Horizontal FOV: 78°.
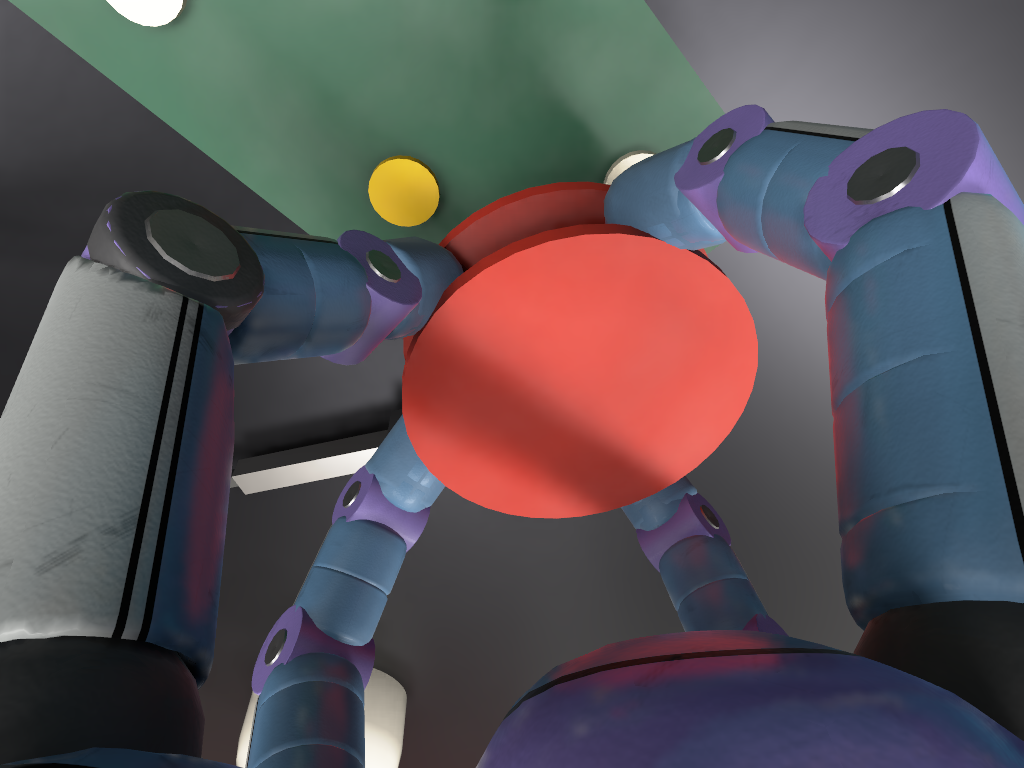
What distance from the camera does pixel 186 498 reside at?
0.064 meters

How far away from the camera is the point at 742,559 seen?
0.352 metres

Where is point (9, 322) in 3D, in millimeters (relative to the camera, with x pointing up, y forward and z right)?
(23, 240, -191)

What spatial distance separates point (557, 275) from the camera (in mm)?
136

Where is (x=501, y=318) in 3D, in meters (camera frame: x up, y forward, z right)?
(0.015, 0.141, -0.002)

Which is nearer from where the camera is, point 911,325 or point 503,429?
point 911,325

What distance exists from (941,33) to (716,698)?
9.09 inches

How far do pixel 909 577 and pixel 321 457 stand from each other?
24.5 cm

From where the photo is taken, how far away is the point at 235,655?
399 millimetres

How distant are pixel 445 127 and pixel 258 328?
0.382ft

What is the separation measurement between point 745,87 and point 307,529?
0.274 metres

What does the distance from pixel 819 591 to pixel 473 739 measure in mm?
285

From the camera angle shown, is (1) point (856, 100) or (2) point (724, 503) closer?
(1) point (856, 100)

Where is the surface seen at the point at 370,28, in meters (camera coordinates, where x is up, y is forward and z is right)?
(0.097, 0.172, -0.039)

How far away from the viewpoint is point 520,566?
0.349m

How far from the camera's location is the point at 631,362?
15.4 cm

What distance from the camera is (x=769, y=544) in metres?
0.344

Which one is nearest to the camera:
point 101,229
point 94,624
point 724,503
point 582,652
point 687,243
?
point 94,624

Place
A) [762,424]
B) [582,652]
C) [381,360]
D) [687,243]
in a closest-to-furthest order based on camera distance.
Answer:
1. [687,243]
2. [381,360]
3. [762,424]
4. [582,652]

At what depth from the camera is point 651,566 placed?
353 millimetres

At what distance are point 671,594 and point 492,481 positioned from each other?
5.9cm

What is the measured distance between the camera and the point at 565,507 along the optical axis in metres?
0.184
